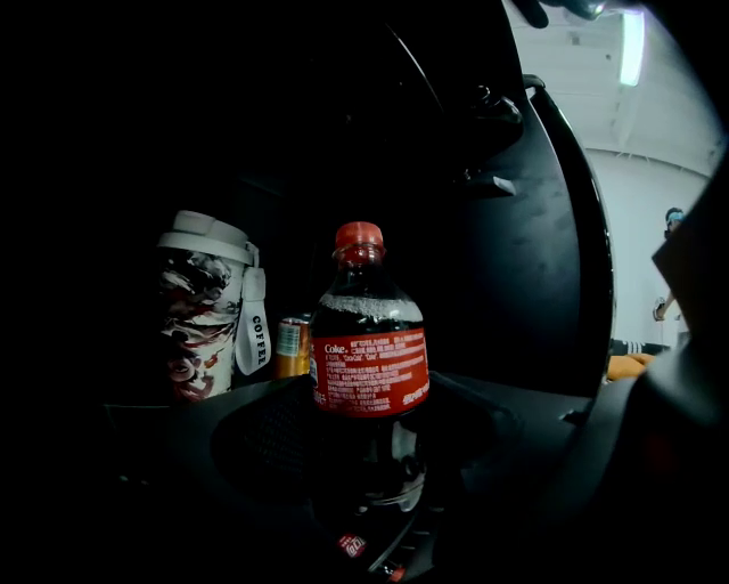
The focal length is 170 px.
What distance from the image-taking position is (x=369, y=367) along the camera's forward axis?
0.188 feet

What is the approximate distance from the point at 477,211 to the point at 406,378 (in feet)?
0.492

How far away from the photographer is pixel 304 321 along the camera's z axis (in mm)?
194

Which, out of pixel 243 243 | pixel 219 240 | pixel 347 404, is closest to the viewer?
pixel 347 404

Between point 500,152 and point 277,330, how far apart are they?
0.303 meters

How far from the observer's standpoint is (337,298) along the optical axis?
7.2cm

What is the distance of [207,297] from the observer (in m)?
0.101

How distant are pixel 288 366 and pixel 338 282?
0.511 ft

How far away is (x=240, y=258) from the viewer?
0.123m

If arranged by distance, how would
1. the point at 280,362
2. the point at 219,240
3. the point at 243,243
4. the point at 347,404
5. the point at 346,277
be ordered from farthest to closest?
the point at 280,362, the point at 243,243, the point at 219,240, the point at 346,277, the point at 347,404

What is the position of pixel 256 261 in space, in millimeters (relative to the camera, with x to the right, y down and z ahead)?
(-103, -28, 146)

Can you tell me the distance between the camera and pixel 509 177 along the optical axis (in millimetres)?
109

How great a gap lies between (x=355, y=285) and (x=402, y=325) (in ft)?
0.088

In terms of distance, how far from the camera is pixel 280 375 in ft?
0.586

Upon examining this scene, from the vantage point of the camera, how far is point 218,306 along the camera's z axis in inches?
4.31

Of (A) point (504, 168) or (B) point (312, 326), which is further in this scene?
(A) point (504, 168)

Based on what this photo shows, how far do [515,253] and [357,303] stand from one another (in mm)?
134

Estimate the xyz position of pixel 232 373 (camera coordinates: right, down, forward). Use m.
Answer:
(-0.127, 0.079, 0.130)

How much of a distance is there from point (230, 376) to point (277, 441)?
0.401ft

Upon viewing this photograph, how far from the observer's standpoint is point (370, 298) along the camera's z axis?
2.73 inches

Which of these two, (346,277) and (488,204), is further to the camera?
(488,204)

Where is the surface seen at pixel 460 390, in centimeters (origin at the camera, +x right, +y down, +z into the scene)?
(3.8, 4.0, 5.9)
